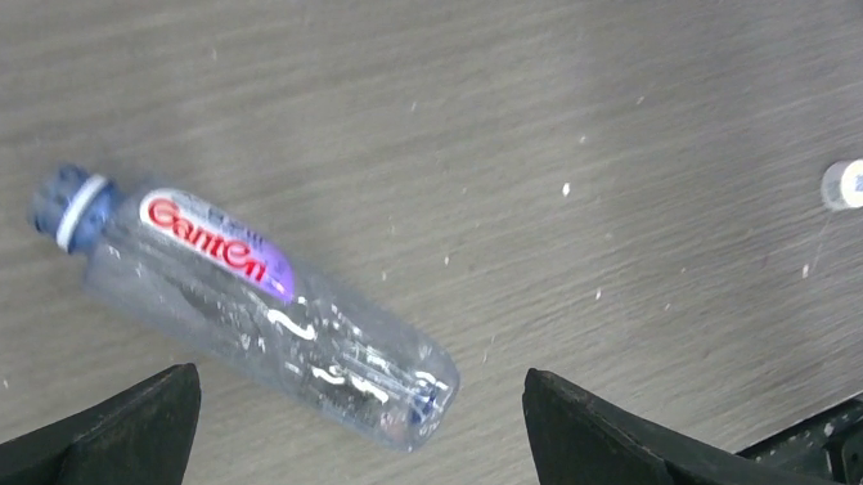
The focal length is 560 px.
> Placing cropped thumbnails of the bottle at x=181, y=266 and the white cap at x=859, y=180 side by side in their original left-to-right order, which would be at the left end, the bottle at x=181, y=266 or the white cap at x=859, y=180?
the bottle
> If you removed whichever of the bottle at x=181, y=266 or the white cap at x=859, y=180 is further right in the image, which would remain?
the bottle
